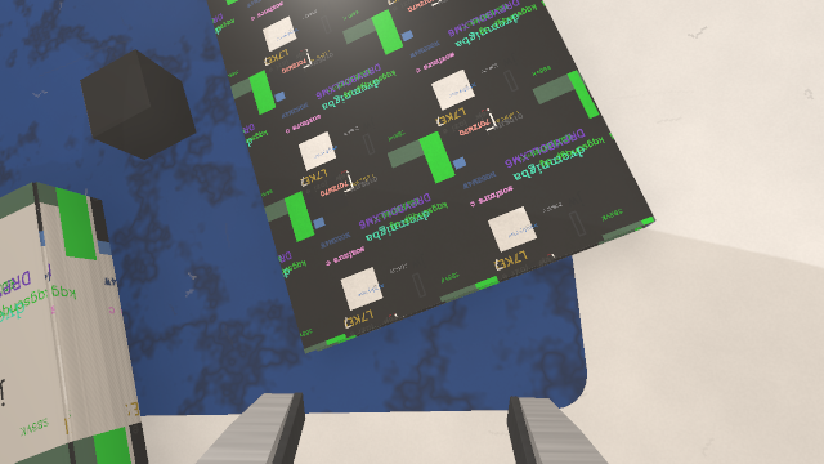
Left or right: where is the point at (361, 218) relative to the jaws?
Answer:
Left.
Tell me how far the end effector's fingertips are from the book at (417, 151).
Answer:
8.5 centimetres.
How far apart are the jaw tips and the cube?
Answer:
15.0 centimetres.
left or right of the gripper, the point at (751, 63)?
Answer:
Right.
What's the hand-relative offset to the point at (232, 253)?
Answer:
7.2 centimetres to the left, then 0.9 centimetres up, then 7.2 centimetres forward.
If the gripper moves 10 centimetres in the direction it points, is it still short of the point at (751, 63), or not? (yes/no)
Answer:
No.
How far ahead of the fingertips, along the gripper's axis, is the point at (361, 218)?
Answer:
5.7 centimetres.
